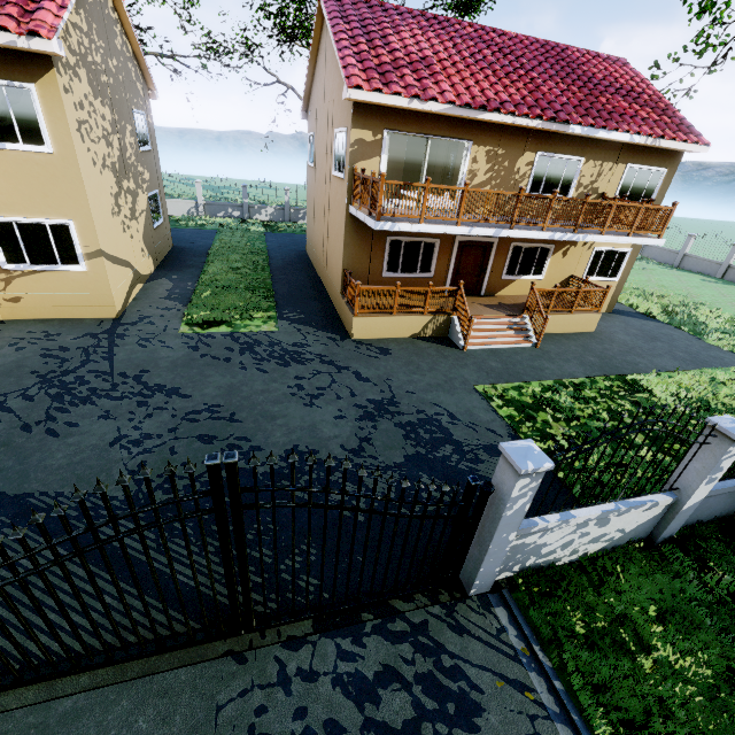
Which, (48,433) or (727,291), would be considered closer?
(48,433)

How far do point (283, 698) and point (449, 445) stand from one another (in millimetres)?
5154

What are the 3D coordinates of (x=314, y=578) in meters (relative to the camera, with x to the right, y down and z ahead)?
(-0.75, 2.98, 5.20)

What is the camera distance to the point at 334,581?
4.47 meters

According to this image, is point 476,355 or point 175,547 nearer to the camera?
point 175,547

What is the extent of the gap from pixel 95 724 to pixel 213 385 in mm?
6268

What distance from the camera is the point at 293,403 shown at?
28.5 ft

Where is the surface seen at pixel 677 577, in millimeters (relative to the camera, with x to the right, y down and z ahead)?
(4678, 3168, 5555)

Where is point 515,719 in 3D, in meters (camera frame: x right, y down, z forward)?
(1.63, 3.88, 4.05)

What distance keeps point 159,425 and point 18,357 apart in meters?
4.94

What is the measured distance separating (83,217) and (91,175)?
1.24m

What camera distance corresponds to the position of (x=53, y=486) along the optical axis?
608 centimetres

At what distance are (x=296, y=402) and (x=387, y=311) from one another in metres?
5.00

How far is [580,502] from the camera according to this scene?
22.5 feet

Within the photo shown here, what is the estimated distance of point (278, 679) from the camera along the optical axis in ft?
13.6

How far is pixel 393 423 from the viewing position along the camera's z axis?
27.6 ft

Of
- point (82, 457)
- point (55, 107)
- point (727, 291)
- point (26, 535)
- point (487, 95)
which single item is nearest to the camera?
point (26, 535)

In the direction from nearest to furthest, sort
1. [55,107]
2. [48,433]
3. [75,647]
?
[75,647] < [48,433] < [55,107]

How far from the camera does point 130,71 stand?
14156 millimetres

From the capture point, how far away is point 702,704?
415 cm

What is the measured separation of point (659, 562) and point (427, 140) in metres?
12.0

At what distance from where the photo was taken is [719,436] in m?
5.08

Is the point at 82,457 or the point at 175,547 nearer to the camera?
the point at 175,547
